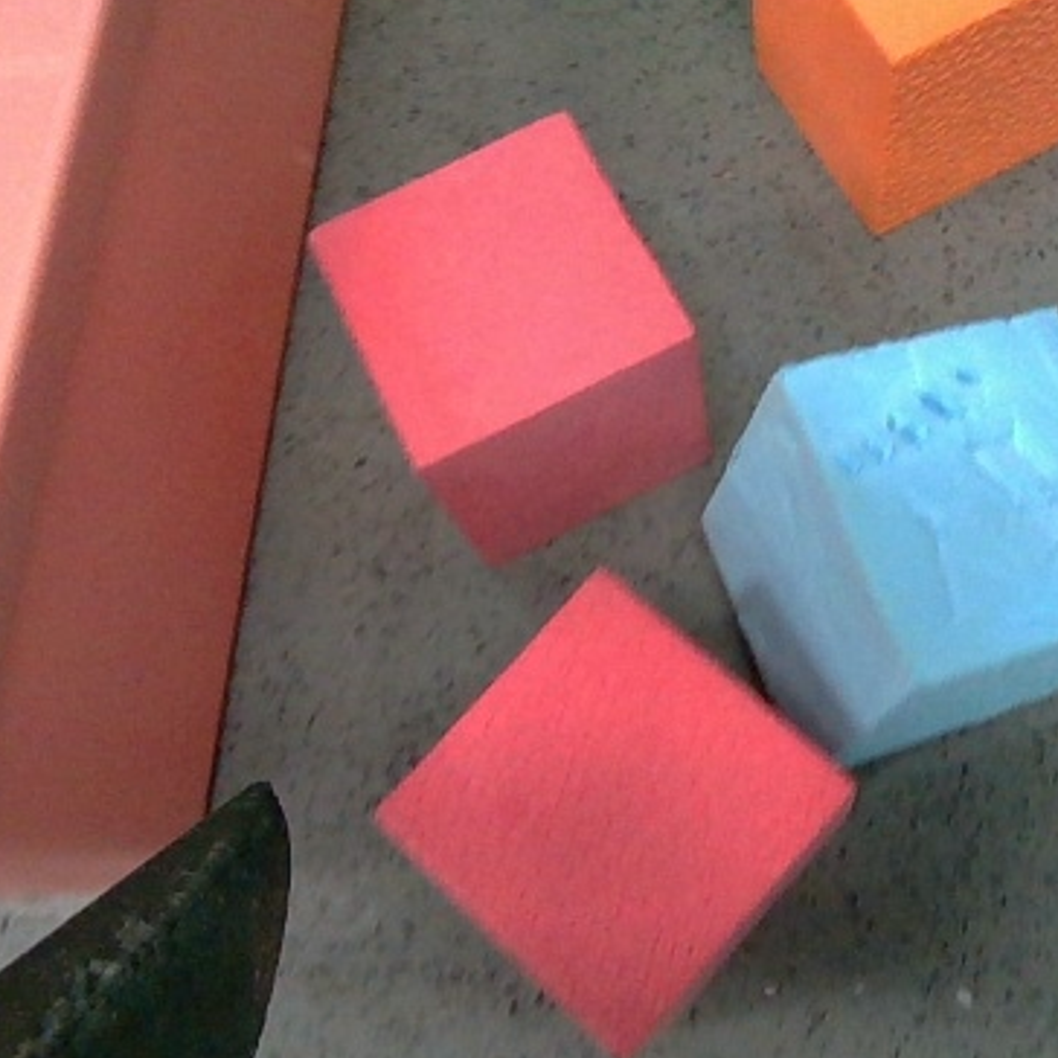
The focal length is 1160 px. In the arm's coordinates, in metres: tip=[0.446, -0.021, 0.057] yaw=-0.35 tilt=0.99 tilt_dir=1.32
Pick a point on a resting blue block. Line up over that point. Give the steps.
Resting blue block: pixel (937, 524)
Where the gripper would land: (781, 1049)
Error right in the picture ≈ 0.029 m
Error up in the picture ≈ 0.073 m
Picture right, in the arm's axes = (cos(yaw), sin(yaw)) = (cos(-0.35), sin(-0.35)) = (0.939, -0.343)
Picture up, in the arm's axes = (-sin(yaw), cos(yaw)) = (0.343, 0.939)
Move = error right × picture right + error up × picture up = 0.029 × (0.939, -0.343) + 0.073 × (0.343, 0.939) = (0.052, 0.059) m
Target = tip + move = (0.446, -0.021) + (0.052, 0.059) = (0.498, 0.038) m
Length of the move = √(0.052² + 0.059²) = 0.079 m
Lined up before moving (within 0.02 m)? 0.079 ≥ 0.02, so no
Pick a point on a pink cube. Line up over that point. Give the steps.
Pink cube: pixel (524, 335)
Where the gripper would land: (781, 1049)
Error right in the picture ≈ -0.044 m
Error up in the picture ≈ 0.118 m
Picture right, in the arm's axes = (cos(yaw), sin(yaw)) = (cos(-0.35), sin(-0.35)) = (0.939, -0.343)
Picture up, in the arm's axes = (-sin(yaw), cos(yaw)) = (0.343, 0.939)
Move = error right × picture right + error up × picture up = -0.044 × (0.939, -0.343) + 0.118 × (0.343, 0.939) = (-0.001, 0.126) m
Target = tip + move = (0.446, -0.021) + (-0.001, 0.126) = (0.445, 0.105) m
Length of the move = √((-0.001)² + 0.126²) = 0.126 m
Lined up before moving (within 0.02 m)? 0.126 ≥ 0.02, so no
